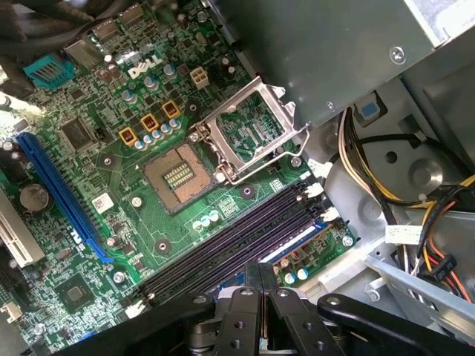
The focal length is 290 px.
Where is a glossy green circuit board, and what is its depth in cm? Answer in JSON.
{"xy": [106, 168], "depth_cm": 21.6}
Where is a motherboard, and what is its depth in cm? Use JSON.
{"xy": [156, 174], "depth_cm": 21.6}
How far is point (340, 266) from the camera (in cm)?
23.1
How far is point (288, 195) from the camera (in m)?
0.217
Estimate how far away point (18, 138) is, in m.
0.204
